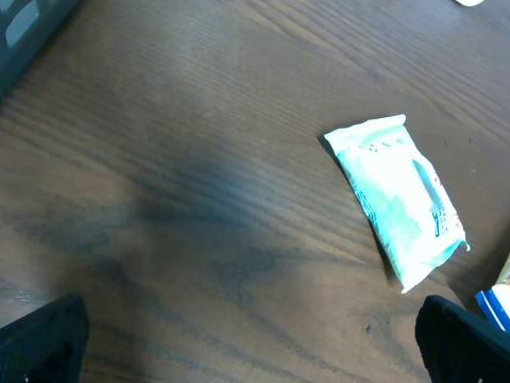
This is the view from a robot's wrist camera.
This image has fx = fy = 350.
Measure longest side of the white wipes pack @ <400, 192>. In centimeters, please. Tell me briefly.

Measured along its longest side, the white wipes pack @ <400, 192> is about 11.9 cm.

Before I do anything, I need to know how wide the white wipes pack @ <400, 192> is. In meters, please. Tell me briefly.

For the white wipes pack @ <400, 192>, the width is 0.060 m.

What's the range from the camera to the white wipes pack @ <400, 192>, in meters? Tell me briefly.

In camera coordinates, the white wipes pack @ <400, 192> has a depth of 0.244 m.

